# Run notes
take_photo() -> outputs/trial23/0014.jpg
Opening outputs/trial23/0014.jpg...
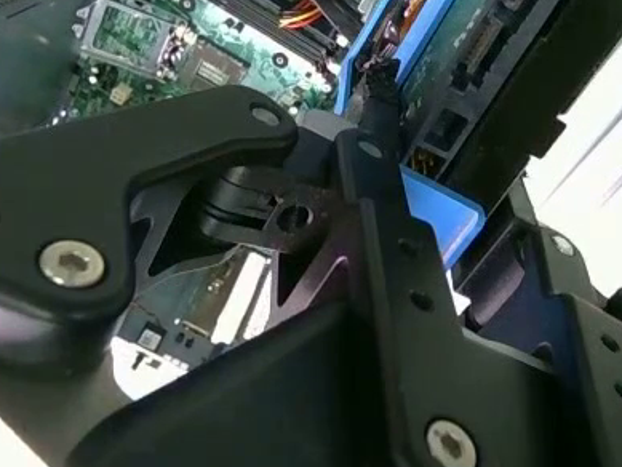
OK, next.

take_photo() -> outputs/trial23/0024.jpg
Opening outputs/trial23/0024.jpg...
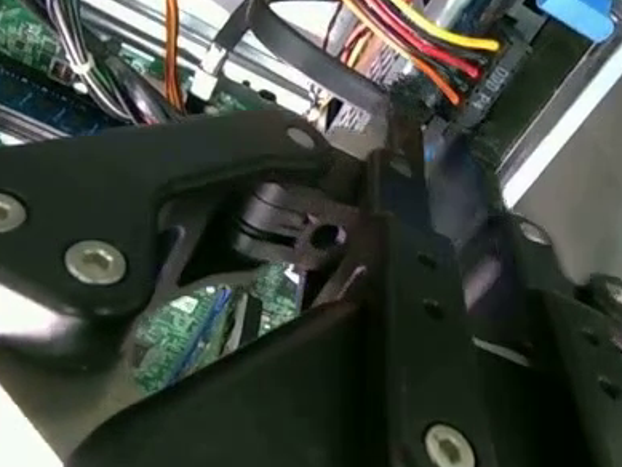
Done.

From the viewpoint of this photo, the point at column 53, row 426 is seven centimetres away.
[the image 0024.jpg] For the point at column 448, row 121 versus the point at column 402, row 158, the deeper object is the point at column 448, row 121.
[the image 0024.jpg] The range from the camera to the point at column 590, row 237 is twenty-two centimetres.
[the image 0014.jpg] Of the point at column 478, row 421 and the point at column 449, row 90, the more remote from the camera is the point at column 449, row 90.
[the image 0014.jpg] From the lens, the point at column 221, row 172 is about ten centimetres away.
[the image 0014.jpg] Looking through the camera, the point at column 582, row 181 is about forty-eight centimetres away.
